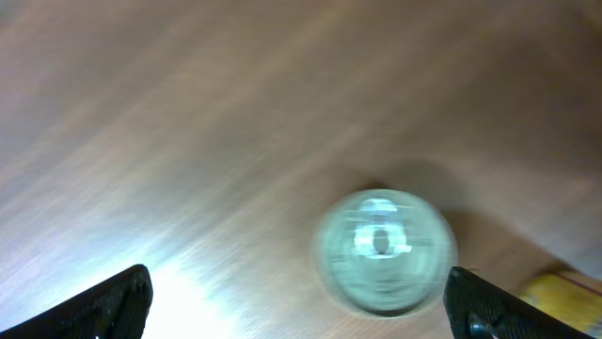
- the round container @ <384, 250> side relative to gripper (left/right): Right
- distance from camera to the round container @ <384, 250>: 0.21m
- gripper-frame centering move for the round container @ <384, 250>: Right 0.06m and down 0.06m
